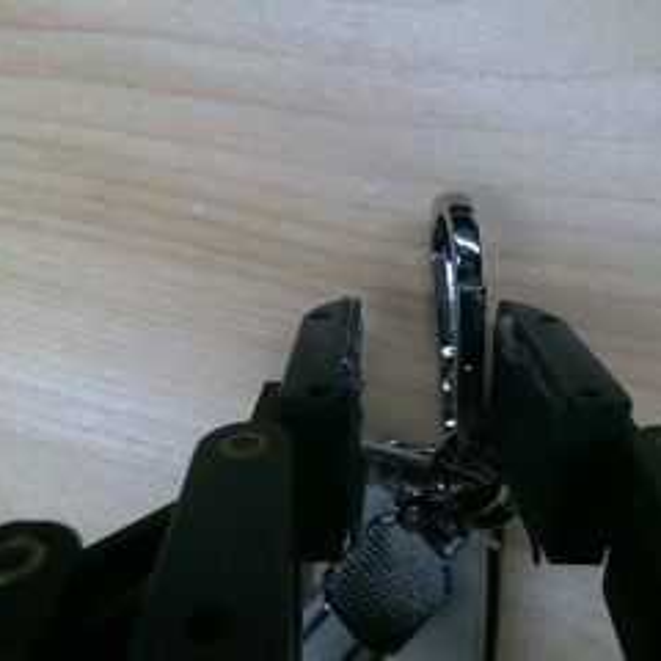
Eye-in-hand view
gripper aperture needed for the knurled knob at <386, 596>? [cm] My estimate is 1.6 centimeters.
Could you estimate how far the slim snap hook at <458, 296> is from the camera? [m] It's roughly 0.090 meters from the lens.
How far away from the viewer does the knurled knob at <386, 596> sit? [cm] 8.0 centimeters or so.
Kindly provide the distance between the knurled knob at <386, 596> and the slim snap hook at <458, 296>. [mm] Looks like 43 millimeters.
